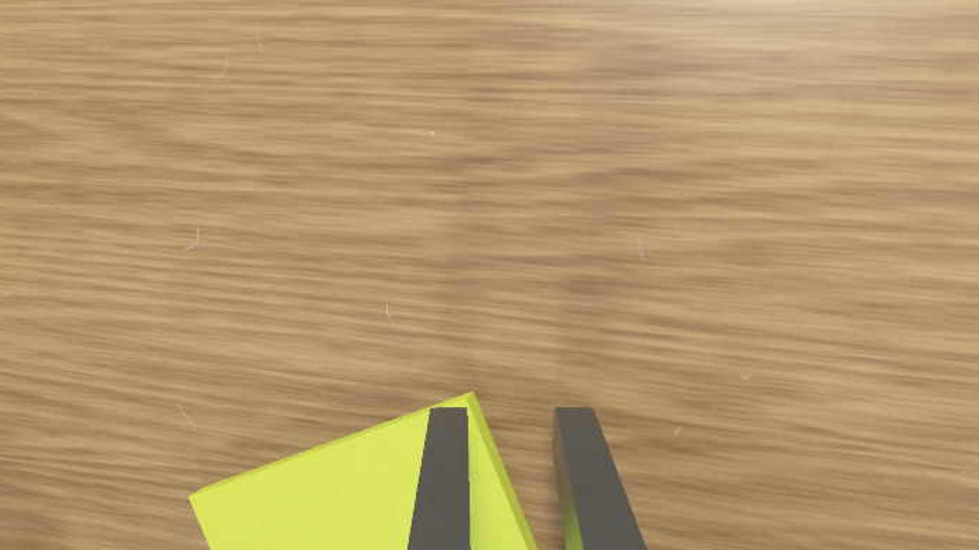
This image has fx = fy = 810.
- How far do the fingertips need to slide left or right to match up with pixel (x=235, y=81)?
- Looks like 5.5 cm left.
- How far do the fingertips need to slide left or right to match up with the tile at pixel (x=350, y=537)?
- Looks like 3.2 cm left.
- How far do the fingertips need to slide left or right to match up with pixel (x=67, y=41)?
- Looks like 9.4 cm left.
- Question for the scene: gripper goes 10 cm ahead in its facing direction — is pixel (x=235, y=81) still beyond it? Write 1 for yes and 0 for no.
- 0
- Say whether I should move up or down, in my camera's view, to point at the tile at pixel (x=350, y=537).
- Down, as the camera sees it.
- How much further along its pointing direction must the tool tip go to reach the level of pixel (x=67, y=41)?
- Pixel (x=67, y=41): 6.1 cm.
